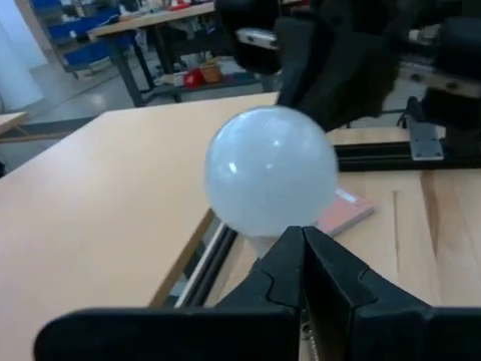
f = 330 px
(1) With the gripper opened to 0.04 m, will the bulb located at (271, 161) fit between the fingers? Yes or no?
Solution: no
